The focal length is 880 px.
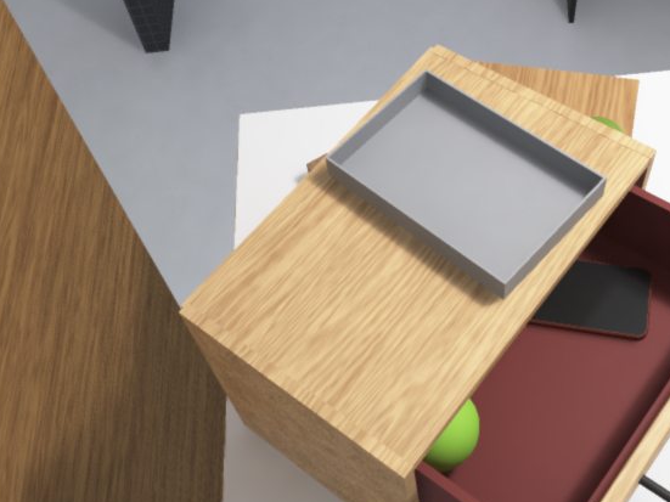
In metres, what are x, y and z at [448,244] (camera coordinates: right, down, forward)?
(0.089, -0.005, 0.695)

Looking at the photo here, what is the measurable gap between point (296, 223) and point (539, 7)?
6.271ft

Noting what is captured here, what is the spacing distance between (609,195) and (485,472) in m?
0.253

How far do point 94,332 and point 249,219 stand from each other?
0.290 meters

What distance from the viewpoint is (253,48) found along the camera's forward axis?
2504 millimetres

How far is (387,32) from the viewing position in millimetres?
2472

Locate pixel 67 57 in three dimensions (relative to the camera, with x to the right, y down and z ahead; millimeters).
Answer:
(-771, -557, 2578)

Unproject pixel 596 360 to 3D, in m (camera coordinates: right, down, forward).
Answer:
(0.231, 0.097, 0.775)

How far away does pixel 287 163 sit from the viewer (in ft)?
3.641

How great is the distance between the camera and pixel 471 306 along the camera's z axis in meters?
0.689

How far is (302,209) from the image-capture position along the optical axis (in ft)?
2.496

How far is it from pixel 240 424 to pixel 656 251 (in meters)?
0.452

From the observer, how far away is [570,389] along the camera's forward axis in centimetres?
76.3

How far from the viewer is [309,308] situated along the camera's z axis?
708 millimetres

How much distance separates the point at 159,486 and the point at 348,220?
32.32 inches

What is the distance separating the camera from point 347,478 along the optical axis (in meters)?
0.766

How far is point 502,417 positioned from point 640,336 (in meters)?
0.143

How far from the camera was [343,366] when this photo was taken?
0.676 m
